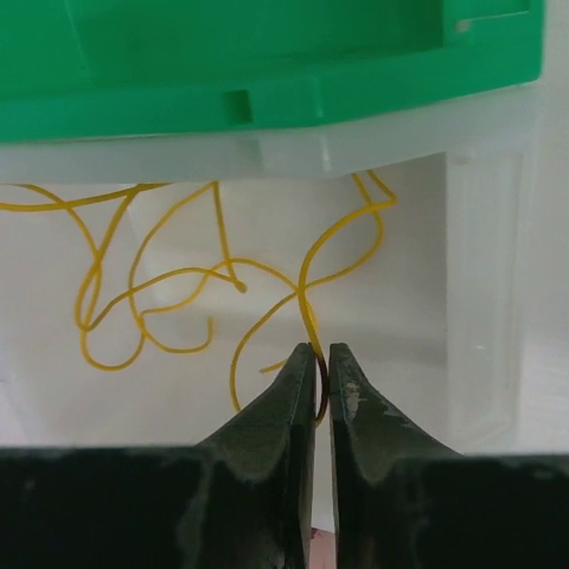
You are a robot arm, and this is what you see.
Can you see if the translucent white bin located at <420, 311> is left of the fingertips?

No.

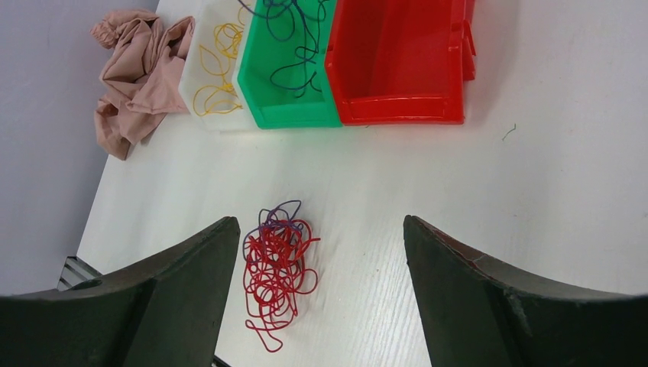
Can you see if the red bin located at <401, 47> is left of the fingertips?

No.

